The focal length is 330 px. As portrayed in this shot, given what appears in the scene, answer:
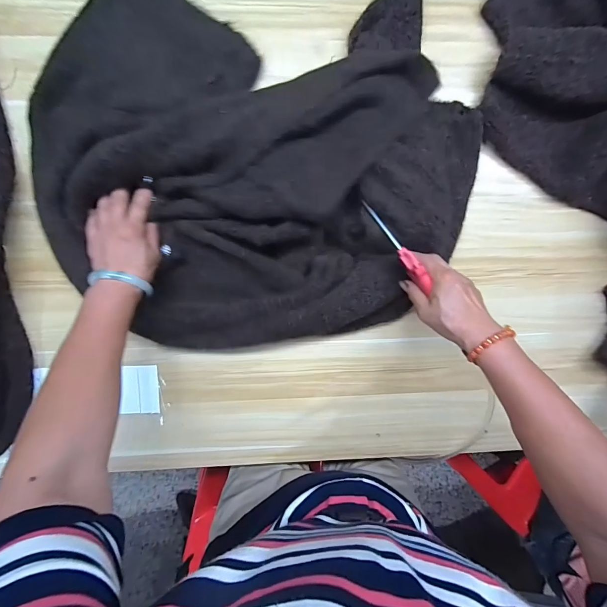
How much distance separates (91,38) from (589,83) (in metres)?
0.635

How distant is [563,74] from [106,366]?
0.641 metres

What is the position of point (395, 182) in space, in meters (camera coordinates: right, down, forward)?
(0.120, -0.157, 0.408)

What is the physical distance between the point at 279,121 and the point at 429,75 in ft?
0.630

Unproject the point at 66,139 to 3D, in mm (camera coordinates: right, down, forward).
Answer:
(-293, -204, 407)

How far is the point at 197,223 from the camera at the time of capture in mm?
458

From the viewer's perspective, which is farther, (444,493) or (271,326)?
(444,493)

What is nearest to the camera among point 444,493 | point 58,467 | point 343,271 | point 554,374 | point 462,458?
point 58,467

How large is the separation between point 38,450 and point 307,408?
0.330 meters

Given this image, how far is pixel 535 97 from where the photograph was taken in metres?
0.428

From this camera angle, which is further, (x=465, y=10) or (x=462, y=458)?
(x=462, y=458)

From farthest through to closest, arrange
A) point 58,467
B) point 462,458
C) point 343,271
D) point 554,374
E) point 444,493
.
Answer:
point 444,493, point 462,458, point 554,374, point 343,271, point 58,467

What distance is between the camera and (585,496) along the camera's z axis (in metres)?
0.278

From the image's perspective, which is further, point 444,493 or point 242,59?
point 444,493

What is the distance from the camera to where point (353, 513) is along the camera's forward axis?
1.183 feet

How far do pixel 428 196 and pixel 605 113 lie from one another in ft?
0.869

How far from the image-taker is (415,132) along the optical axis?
0.403 m

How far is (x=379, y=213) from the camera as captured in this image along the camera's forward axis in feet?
1.391

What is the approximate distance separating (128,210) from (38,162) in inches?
5.31

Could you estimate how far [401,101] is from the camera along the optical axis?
386mm

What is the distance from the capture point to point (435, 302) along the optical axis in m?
0.383

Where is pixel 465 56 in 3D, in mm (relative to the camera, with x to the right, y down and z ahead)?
(226, -344, 429)

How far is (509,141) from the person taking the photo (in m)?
0.442
